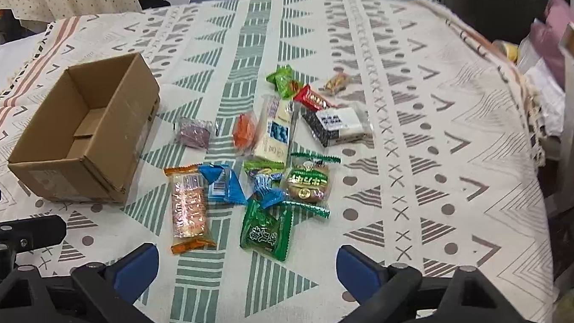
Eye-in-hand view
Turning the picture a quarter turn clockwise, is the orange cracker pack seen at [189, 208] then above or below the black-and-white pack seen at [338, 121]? Above.
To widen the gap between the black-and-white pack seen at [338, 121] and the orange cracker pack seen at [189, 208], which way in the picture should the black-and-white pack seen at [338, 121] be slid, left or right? Right.
